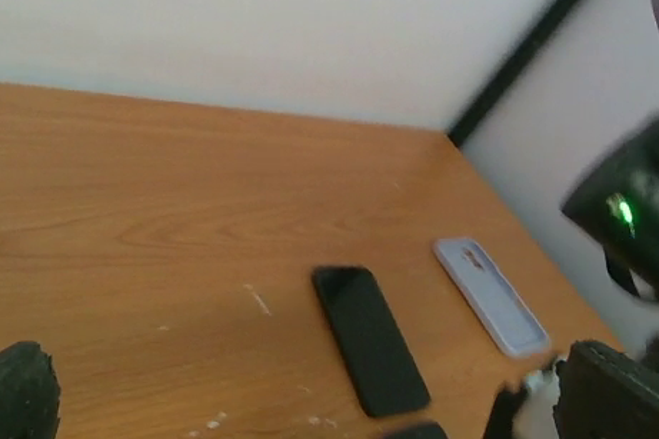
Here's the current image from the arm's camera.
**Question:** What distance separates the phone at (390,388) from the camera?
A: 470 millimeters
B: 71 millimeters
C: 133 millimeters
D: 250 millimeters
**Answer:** A

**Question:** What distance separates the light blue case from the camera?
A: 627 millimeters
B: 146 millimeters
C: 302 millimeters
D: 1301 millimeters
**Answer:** A

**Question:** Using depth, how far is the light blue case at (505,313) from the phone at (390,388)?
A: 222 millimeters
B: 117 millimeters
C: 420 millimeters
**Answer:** A

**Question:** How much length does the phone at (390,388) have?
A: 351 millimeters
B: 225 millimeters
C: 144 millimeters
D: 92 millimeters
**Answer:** C

